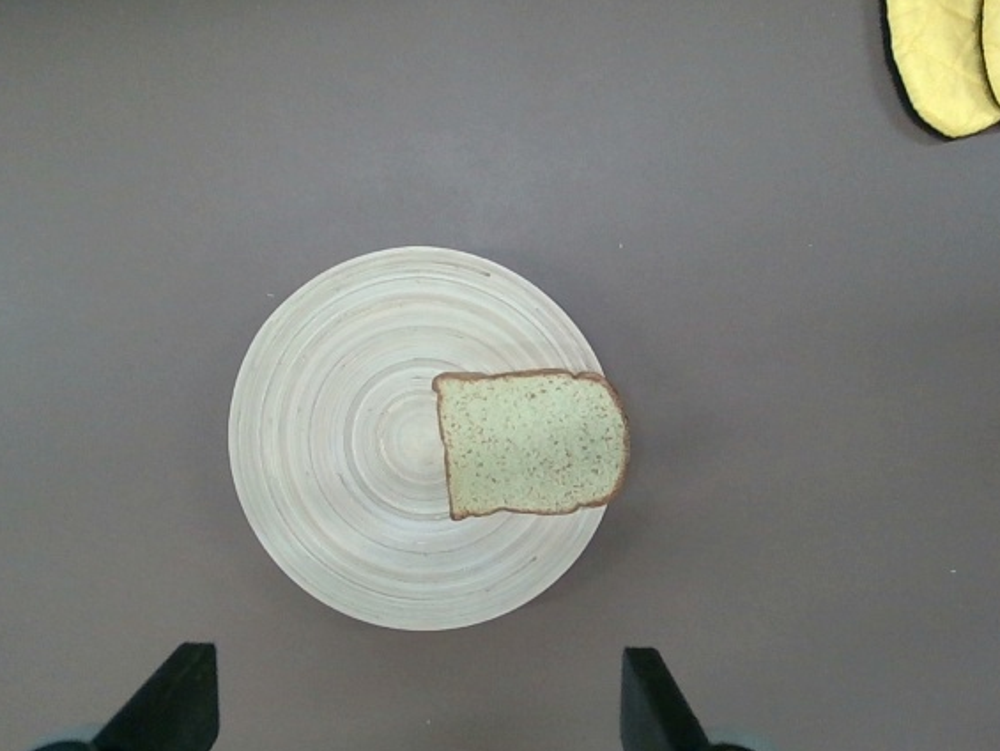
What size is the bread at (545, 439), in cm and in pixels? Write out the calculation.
Real size ≈ 13.8 cm
Opposite edges: (445, 446), (627, 435)
Size in the image = √((627 - 445)² + (446 - 435)²) = 182 px
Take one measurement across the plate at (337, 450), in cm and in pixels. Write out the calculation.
Real size ≈ 29.9 cm
Opposite edges: (413, 247), (417, 629)
Size in the image = √((417 - 413)² + (629 - 247)²) = 382 px
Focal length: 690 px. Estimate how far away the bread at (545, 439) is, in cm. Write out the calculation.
Depth = focal length · real size / size in the image = 690 · 13.8 / 182 = 52.3 cm
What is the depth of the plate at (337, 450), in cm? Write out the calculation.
Depth = focal length · real size / size in the image = 690 · 29.9 / 382 = 54.0 cm
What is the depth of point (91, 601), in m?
0.590
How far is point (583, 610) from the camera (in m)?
0.578
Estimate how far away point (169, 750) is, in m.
0.127
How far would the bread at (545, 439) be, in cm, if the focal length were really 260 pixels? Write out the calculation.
Depth = focal length · real size / size in the image = 260 · 13.8 / 182 = 19.7 cm
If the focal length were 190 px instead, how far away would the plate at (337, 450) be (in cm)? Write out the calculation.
Depth = focal length · real size / size in the image = 190 · 29.9 / 382 = 14.9 cm
